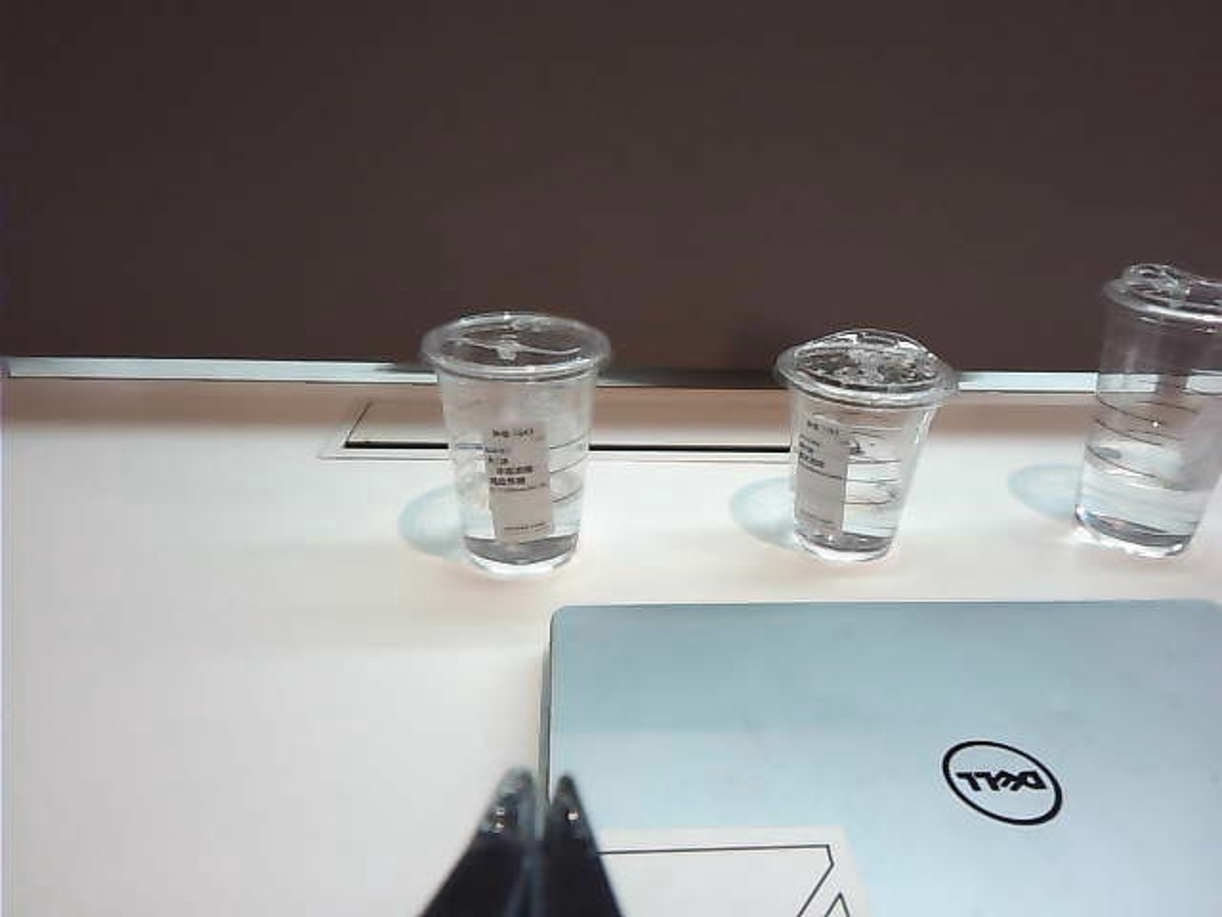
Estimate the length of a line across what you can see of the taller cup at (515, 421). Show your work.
Actual span ~ 14.0 cm
Edges: (515, 314), (515, 572)
Span in pixels = 572 - 314 = 258 px
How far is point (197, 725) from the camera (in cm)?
36.0
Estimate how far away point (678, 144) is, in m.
0.661
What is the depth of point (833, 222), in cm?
69.2
